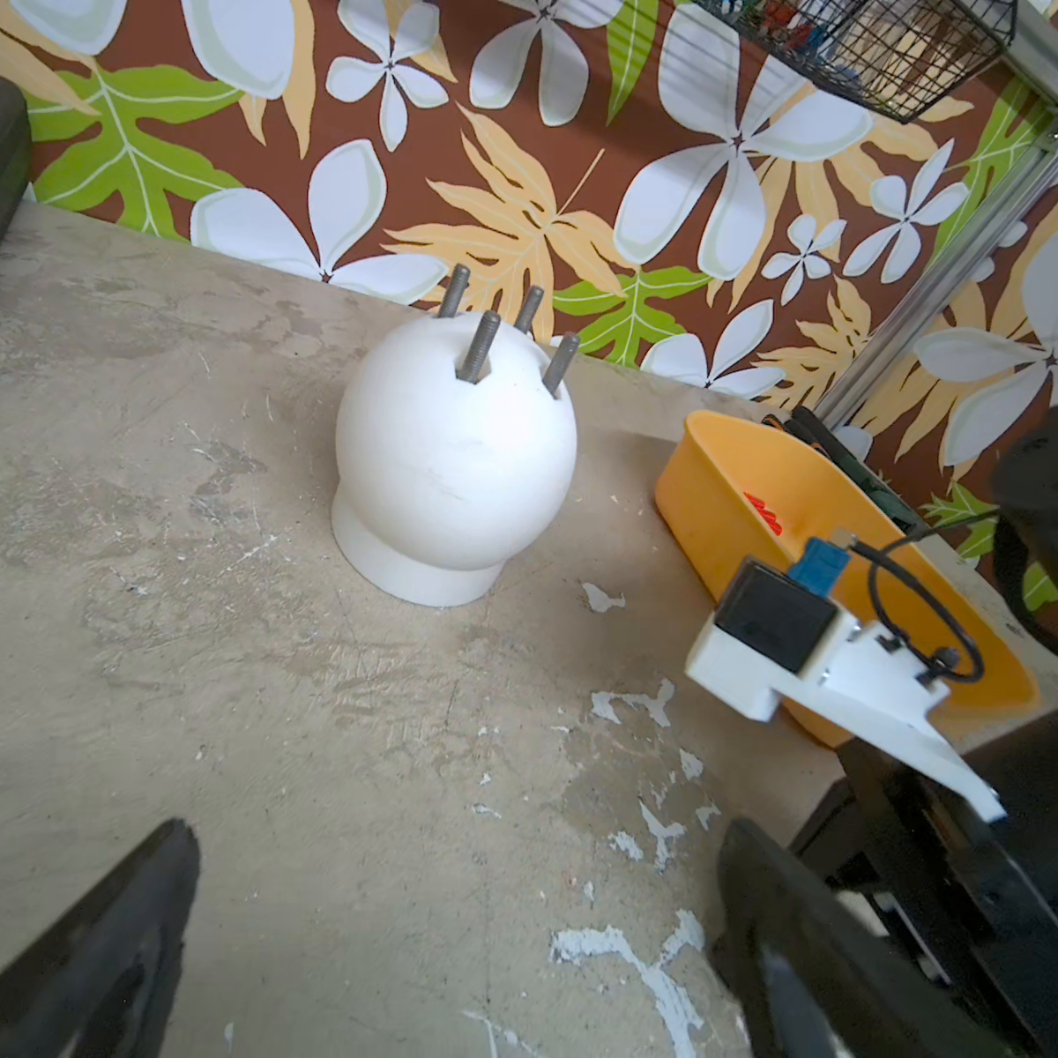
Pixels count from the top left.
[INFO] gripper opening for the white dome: 109mm
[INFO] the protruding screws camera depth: 240mm
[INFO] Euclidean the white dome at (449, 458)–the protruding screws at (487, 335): 49mm
